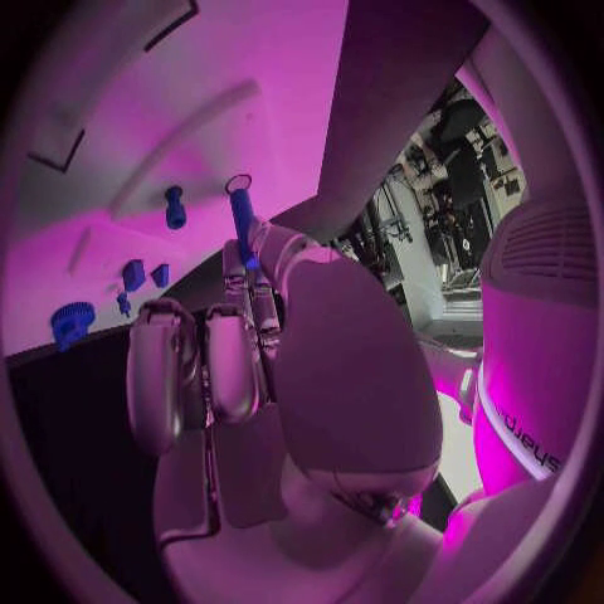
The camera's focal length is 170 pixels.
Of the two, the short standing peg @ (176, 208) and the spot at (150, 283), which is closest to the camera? the short standing peg @ (176, 208)
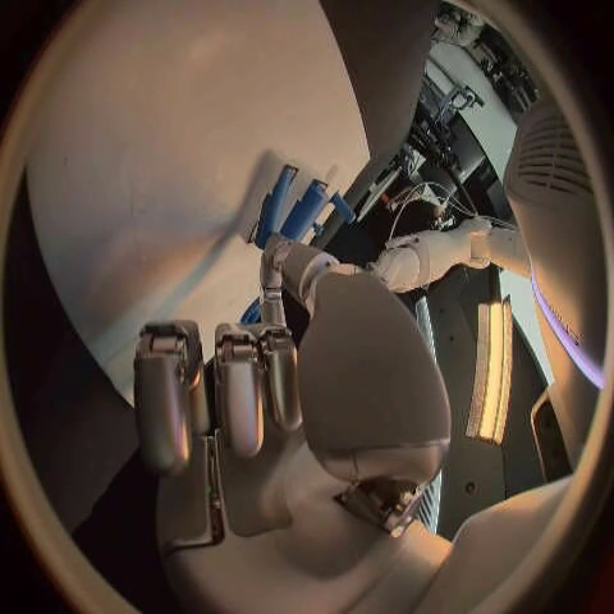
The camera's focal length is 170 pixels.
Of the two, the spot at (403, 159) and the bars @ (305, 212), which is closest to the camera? the bars @ (305, 212)
